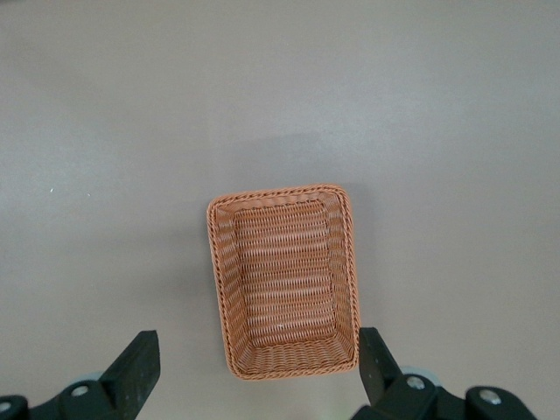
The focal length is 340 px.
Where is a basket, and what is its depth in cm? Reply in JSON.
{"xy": [283, 242], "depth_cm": 63.8}
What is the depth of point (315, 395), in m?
0.677
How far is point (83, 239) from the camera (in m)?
0.652
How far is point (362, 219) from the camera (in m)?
0.630
